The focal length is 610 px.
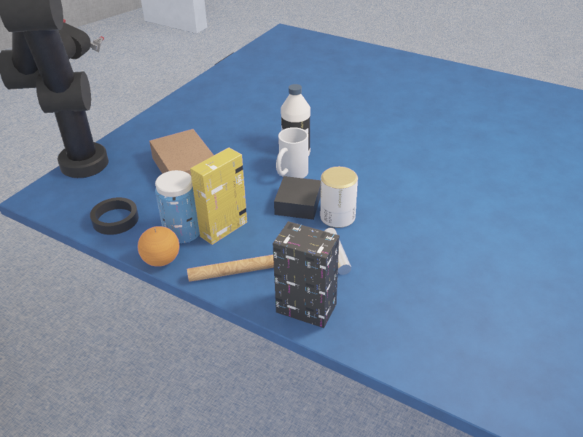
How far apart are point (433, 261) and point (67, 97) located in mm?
844

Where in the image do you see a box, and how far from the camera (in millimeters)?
(306,273), 1008 millimeters

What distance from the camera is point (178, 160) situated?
1397mm

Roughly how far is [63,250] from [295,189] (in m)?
1.577

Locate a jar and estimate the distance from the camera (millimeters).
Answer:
(178, 205), 1184 millimeters

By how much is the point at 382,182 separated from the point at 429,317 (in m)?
0.412

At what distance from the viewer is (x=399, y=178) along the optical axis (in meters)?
1.417

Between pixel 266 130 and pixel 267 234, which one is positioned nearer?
pixel 267 234

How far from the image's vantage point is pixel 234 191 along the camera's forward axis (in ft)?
4.027

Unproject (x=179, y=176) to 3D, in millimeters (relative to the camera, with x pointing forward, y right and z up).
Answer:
(1202, -219, 82)

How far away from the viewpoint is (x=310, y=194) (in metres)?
1.311

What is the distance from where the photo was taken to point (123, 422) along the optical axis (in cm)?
193.2

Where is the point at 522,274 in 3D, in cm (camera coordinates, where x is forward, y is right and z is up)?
(116.9, 44.1, -10.8)

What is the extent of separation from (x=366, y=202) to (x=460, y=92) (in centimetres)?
58.9

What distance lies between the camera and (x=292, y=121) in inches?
55.78

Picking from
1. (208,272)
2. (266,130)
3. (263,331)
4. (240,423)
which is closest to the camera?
(263,331)

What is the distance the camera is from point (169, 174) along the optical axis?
1.209m

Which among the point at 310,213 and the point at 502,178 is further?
the point at 502,178

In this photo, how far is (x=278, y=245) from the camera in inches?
39.21
